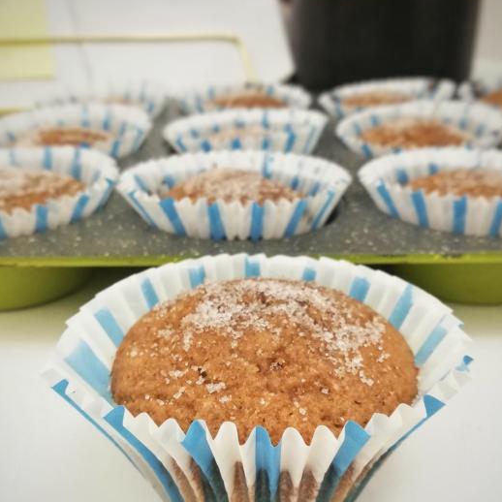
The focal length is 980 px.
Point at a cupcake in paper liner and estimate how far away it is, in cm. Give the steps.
Location: (260, 385)
Opposite edges: (53, 388), (466, 379)
Span in pixels = sqrt((466 - 53)^2 + (388 - 379)^2) = 413 px
Actual span: about 7.6 cm
Distance = focal length * actual span / span in pixels = 980 * 7.6 / 413 = 18.0 cm
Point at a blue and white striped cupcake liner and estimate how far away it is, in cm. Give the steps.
Location: (257, 466)
Opposite edges: (74, 408), (449, 399)
Span in pixels = sqrt((449 - 74)^2 + (408 - 399)^2) = 375 px
Actual span: about 6.6 cm
Distance = focal length * actual span / span in pixels = 980 * 6.6 / 375 = 17.2 cm
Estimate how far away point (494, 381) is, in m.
0.220
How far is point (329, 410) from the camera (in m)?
0.173
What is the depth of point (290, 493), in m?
0.168
